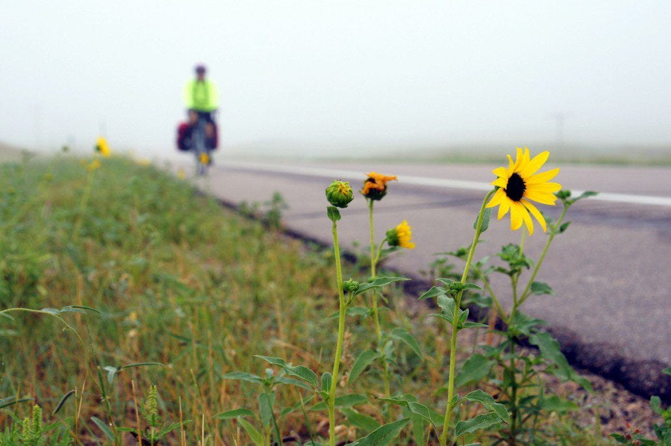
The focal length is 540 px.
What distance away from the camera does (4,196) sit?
371cm

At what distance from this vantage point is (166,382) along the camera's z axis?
159 cm

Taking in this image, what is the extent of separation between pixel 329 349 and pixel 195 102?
9.99 meters

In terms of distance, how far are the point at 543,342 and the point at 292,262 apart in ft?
5.72

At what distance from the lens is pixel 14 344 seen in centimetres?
187

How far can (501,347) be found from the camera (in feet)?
4.17

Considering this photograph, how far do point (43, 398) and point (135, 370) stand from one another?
26 cm

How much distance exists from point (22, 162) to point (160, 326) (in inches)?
96.5

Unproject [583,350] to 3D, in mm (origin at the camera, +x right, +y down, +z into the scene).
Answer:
(799, 412, 1738)

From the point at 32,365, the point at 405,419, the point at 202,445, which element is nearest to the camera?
the point at 405,419

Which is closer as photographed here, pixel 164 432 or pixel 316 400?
pixel 164 432

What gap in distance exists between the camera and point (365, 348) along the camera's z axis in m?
1.81

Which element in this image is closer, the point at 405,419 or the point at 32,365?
the point at 405,419

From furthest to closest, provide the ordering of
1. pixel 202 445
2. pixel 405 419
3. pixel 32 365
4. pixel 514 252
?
pixel 32 365 → pixel 514 252 → pixel 202 445 → pixel 405 419

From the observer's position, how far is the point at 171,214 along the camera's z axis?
3.84 m

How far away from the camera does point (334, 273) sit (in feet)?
8.38

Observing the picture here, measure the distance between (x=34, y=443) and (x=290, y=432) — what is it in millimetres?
614

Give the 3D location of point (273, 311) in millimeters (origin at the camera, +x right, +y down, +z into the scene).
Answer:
(-249, 355, 2158)

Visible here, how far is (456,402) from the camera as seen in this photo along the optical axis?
91 cm

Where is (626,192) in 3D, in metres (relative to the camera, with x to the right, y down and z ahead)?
(2.74, -0.29, 5.07)

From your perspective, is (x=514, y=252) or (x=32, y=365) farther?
(x=32, y=365)

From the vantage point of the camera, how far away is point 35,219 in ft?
11.4

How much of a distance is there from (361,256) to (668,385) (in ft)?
4.22
